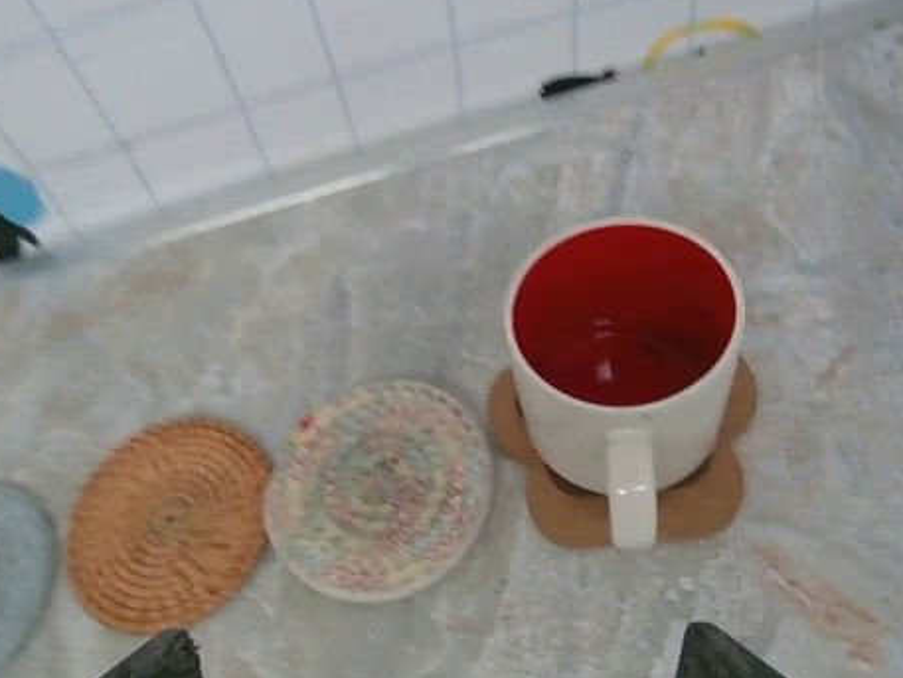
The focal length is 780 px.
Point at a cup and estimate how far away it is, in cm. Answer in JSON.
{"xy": [623, 317], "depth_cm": 33.7}
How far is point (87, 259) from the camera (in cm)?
48.3
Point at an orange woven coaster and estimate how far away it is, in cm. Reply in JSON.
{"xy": [166, 538], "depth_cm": 36.3}
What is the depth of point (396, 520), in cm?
34.0
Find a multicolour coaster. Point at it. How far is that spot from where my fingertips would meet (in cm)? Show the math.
Where the fingertips would meet: pixel (439, 669), depth ≈ 9.5 cm
Multicolour coaster: pixel (382, 485), depth ≈ 35.1 cm
Ahead = object depth - fingertip depth = 35.1 - 9.5 = 25.6 cm
Right of the fingertips ≈ -2.0 cm
Down from the fingertips ≈ 1.0 cm
Total distance = √(ahead² + right² + down²) = √(25.6² + (-2.0)² + 1.0²) = 25.7 cm
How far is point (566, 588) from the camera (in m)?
0.317
